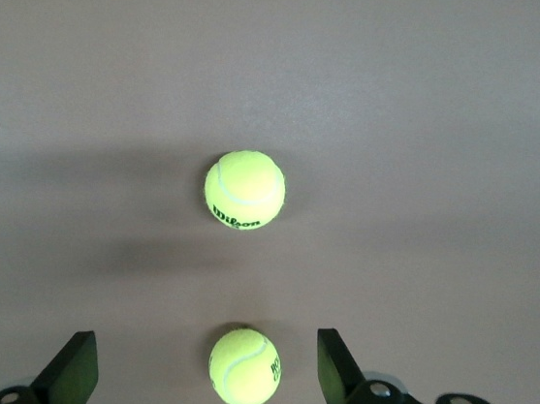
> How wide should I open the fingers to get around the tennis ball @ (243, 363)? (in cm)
~6.4 cm
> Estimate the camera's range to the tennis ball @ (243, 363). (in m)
~0.329 m
